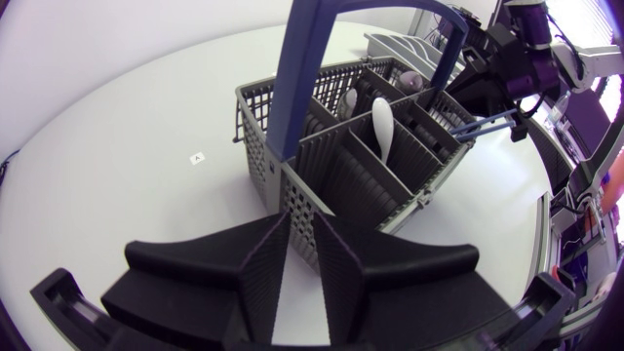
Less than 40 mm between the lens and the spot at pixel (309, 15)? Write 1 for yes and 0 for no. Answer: 0
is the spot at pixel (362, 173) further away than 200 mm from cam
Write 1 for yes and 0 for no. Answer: 0
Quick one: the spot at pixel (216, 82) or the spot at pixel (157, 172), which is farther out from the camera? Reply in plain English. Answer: Probably the spot at pixel (216, 82).
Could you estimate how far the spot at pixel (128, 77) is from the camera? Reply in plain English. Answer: 364 mm.
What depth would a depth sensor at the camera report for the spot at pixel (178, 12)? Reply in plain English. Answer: Close to 388 mm.
